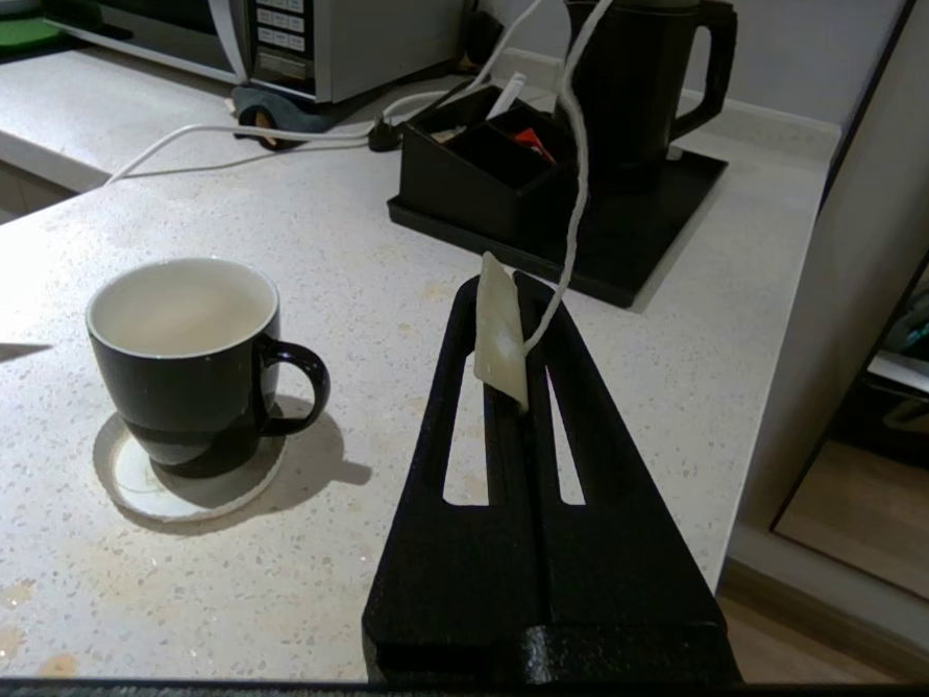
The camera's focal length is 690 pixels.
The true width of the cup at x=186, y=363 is 92 millimetres.
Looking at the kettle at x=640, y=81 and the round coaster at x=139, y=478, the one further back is the kettle.
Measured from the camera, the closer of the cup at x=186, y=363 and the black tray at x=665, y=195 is the cup.
